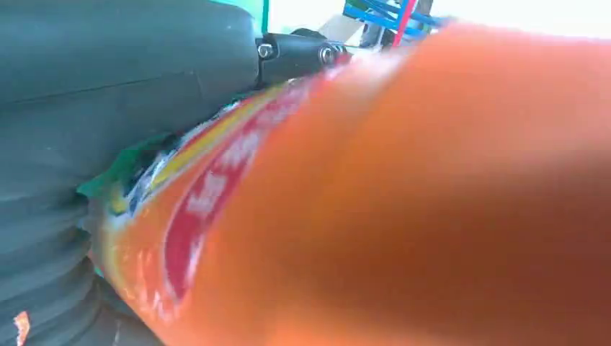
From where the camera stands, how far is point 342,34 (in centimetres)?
104.5

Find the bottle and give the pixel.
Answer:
(397, 202)
